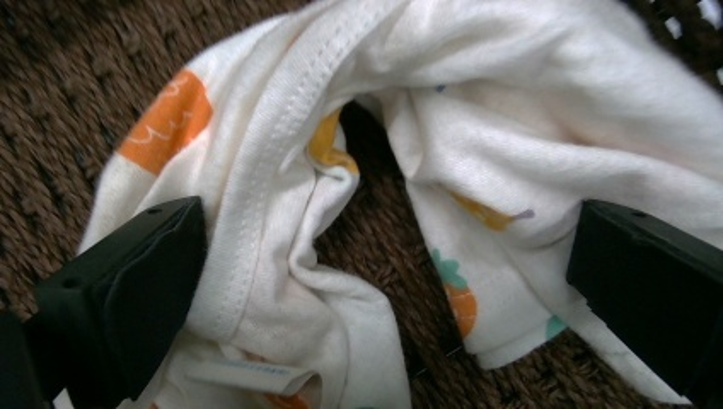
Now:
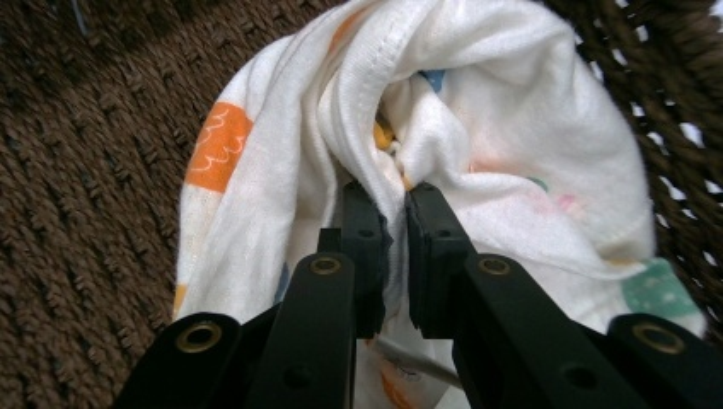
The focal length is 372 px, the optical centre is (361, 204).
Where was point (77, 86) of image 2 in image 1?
[66, 48]
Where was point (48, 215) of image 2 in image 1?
[40, 199]
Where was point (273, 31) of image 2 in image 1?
out of view
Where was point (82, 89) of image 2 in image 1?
[72, 52]
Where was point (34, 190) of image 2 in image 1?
[24, 169]
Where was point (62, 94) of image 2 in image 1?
[49, 58]
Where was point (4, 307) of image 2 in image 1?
out of view
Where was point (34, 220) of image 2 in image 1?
[25, 204]
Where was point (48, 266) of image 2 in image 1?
[42, 256]
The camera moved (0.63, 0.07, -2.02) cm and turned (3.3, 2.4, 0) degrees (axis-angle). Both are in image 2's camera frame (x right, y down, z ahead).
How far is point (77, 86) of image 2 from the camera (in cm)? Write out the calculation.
Match in image 1: (66, 48)
Lens distortion: small
Corrected for the turn = (66, 48) rotated by (-3.3, -2.4, 0) degrees = (47, 68)
Disparity in x = 47 - 77 = -30 px
Pixels from centre = 47 - 361 = -314 px
Depth = (focal length * move right - pixels from centre * move ahead) / disparity = (372 * 0.63 - (-314) * (-2.02)) / (-30) = (234.36 - 634.28) / (-30) = -399.92 / (-30) = 13.3 cm
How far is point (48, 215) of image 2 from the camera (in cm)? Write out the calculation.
Match in image 1: (40, 199)
Lens distortion: small
Corrected for the turn = (40, 199) rotated by (-3.3, -2.4, 0) degrees = (11, 221)
Disparity in x = 11 - 48 = -37 px
Pixels from centre = 11 - 361 = -350 px
Depth = (focal length * move right - pixels from centre * move ahead) / disparity = (372 * 0.63 - (-350) * (-2.02)) / (-37) = (234.36 - 707) / (-37) = -472.64 / (-37) = 12.8 cm
